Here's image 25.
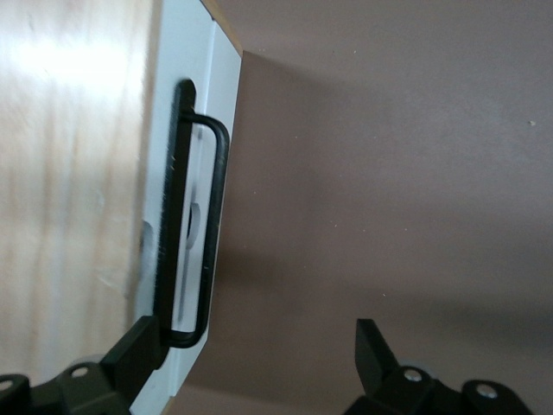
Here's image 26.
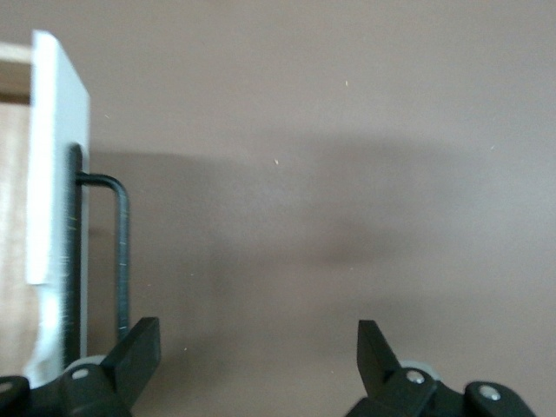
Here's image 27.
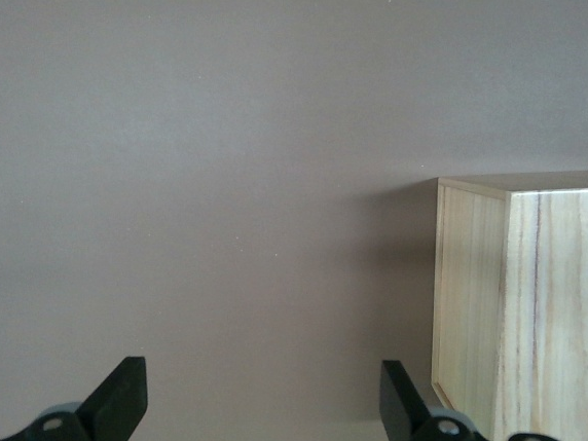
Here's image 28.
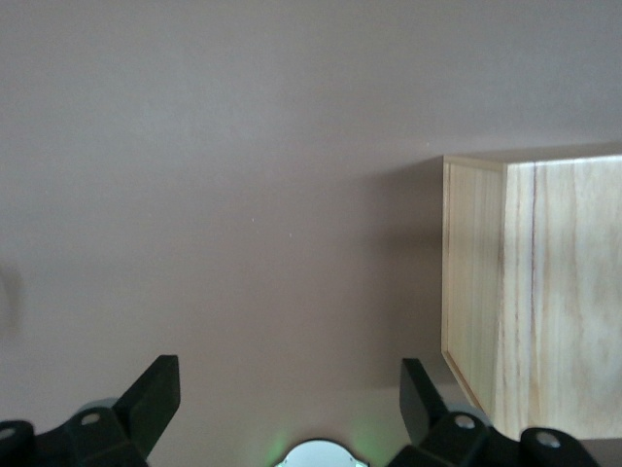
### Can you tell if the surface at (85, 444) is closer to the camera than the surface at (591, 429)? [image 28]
Yes

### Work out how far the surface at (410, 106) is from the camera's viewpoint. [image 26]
The range from the camera to the surface at (410, 106) is 465 mm.

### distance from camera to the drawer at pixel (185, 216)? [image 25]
Relative to the camera, the drawer at pixel (185, 216) sits at a depth of 222 mm.

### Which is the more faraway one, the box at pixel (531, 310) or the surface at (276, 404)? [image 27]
Comparing the surface at (276, 404) and the box at pixel (531, 310), the more distant object is the surface at (276, 404).

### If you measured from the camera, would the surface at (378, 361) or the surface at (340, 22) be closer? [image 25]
Looking at the surface at (378, 361) and the surface at (340, 22), what sits nearer the lens is the surface at (378, 361).

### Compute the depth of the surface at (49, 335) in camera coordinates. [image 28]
In camera coordinates, the surface at (49, 335) has a depth of 676 mm.

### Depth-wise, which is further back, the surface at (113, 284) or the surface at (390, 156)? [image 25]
Checking the surface at (113, 284) against the surface at (390, 156), the farther from the camera turns out to be the surface at (390, 156).

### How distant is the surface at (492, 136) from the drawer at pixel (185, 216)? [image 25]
Measured point to point, the drawer at pixel (185, 216) and the surface at (492, 136) are 325 mm apart.

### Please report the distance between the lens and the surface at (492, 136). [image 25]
The surface at (492, 136) sits 349 mm from the camera.

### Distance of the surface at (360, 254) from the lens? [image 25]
The estimated depth of the surface at (360, 254) from the camera is 382 mm.

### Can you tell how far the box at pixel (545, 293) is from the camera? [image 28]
The z-distance from the camera to the box at pixel (545, 293) is 412 mm.

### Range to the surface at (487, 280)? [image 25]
From the lens, the surface at (487, 280) is about 372 mm away.

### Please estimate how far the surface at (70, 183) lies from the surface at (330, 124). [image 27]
Measured point to point, the surface at (70, 183) and the surface at (330, 124) are 406 mm apart.

